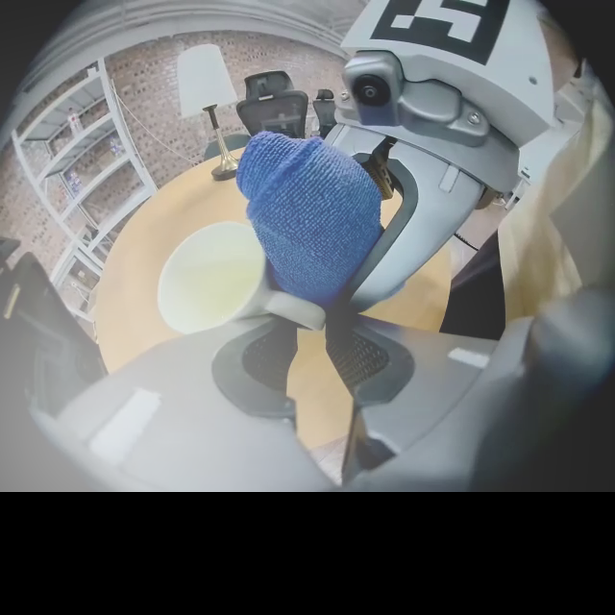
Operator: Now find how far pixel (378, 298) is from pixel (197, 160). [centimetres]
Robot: ~243.4 cm
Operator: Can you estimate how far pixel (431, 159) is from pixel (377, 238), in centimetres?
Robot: Approximately 6.1 cm.
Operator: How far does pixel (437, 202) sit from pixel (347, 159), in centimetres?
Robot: Just about 5.8 cm.
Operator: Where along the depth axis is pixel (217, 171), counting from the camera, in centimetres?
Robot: It's roughly 38.1 cm from the lens.
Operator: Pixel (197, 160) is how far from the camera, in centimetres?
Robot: The camera is 154.1 cm from pixel (197, 160).
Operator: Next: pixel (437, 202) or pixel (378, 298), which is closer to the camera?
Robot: That's pixel (437, 202).
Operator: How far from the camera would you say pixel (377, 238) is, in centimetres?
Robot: That's 8.9 cm.
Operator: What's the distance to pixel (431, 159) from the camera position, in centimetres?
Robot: It's about 6.4 cm away.
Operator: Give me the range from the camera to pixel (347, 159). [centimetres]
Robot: Roughly 7.3 cm from the viewpoint.
